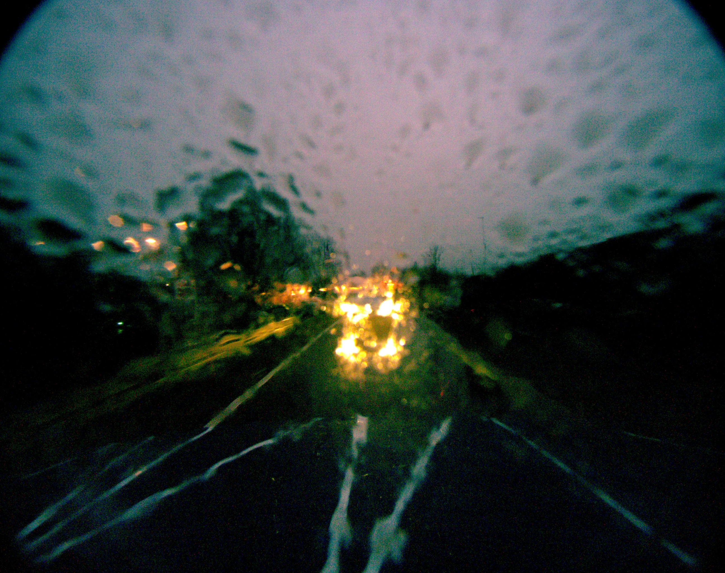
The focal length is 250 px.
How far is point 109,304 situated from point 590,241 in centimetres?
1839

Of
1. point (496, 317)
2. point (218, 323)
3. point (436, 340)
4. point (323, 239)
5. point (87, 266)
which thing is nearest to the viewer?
point (87, 266)

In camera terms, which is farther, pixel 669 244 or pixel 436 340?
pixel 669 244

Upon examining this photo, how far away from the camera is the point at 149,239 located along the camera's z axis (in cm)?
1917

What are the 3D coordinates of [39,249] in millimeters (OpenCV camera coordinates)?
(-4523, -560, 3547)

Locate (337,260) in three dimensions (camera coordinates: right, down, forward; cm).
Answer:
(-248, -269, 2354)

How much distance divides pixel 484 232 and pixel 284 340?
22.9m

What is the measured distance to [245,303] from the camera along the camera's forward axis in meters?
11.8

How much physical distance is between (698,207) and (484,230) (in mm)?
36267

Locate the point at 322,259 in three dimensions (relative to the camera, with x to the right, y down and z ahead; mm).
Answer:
(-3818, -2747, 23371)

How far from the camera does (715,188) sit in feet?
120

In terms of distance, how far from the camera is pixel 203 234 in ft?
30.7

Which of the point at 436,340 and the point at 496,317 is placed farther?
the point at 436,340

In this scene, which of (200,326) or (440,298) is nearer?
(440,298)

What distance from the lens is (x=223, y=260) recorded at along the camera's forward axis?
375 inches

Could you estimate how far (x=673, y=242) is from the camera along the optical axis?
9.44 meters

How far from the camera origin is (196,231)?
9.25 metres

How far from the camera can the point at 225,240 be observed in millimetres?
10555

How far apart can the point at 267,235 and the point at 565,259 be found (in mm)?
16850

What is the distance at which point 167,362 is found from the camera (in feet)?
10.4

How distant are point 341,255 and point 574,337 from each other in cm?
1737

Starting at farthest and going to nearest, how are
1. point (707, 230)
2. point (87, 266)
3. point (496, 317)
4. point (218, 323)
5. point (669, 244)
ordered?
1. point (218, 323)
2. point (669, 244)
3. point (707, 230)
4. point (496, 317)
5. point (87, 266)

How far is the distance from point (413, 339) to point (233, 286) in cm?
876
